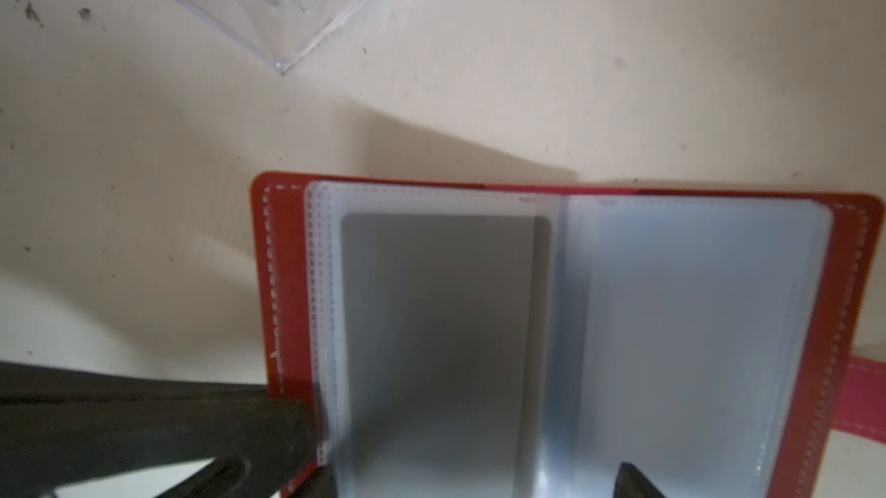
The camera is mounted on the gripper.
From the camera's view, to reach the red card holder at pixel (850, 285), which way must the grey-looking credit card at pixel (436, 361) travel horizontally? right
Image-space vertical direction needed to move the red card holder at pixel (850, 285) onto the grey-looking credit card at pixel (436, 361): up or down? down
